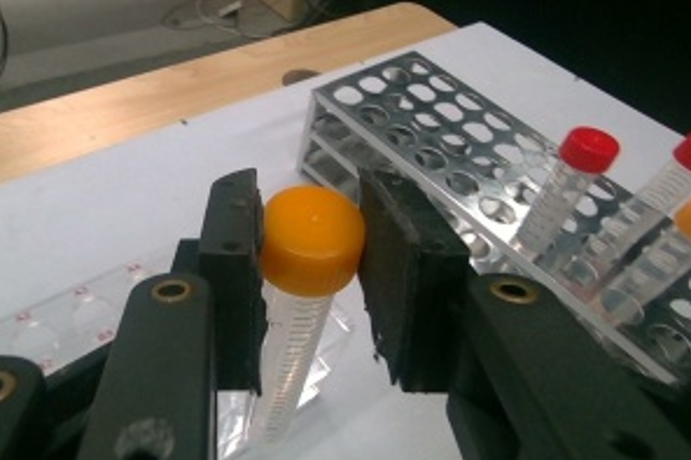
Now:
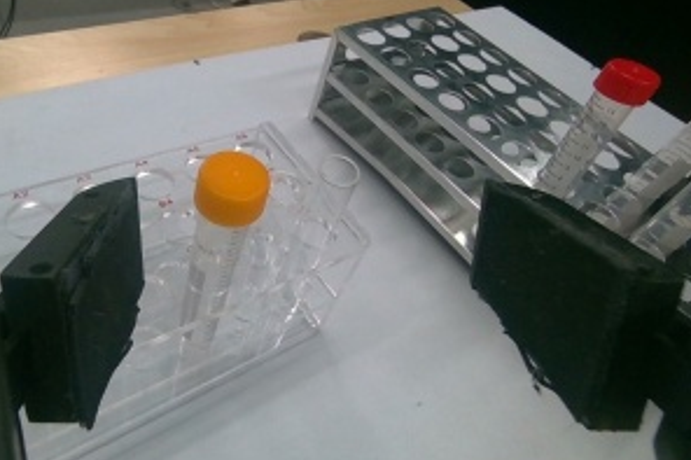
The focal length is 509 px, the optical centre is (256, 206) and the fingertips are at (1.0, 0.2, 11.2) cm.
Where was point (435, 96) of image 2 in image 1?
[412, 155]
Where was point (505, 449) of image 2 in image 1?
out of view
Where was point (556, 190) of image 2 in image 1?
[534, 246]
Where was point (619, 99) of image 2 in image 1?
[582, 168]
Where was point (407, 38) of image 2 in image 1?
[383, 92]
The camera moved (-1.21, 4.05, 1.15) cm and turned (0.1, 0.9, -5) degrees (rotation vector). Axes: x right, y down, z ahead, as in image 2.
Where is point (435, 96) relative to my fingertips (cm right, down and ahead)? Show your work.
Match in image 1: (412, 155)
Lens distortion: small
Without the rotation = (412, 155) rotated by (-0.1, -0.9, 5) degrees = (407, 170)
Shift in y = 170 − 96 = 74 px
Pixels from centre = 170 − 206 = -36 px
Depth = (focal length × move down − pixels from centre × move ahead) / shift = (509 × 4.05 − (-36) × 1.15) / 74 = (2061.45 − (-41.4)) / 74 = 2102.85 / 74 = 28.4 cm
Right of the camera = (x − centre x) × depth / focal length = (435 − 256) × 28.4 / 509 = 10.0 cm
Down from the camera = (y − centre y) × depth / focal length = (96 − 206) × 28.4 / 509 = -6.1 cm
From the fingertips = (right, down, depth) − fingertips = (10.0, -6.1, 28.4) − (1.0, 0.2, 11.2) = (9.0, -6.3, 17.2) cm
Between the fingers? no
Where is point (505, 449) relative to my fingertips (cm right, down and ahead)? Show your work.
Match in image 1: out of view, so can't triangulate
Depth ≈ 23.0 cm
Right of the camera ≈ 11.4 cm
Down from the camera ≈ 11.1 cm
From the fingertips = (right, down, depth) − fingertips = (11.4, 11.1, 23.0) − (1.0, 0.2, 11.2) = (10.4, 10.9, 11.8) cm
Between the fingers? no
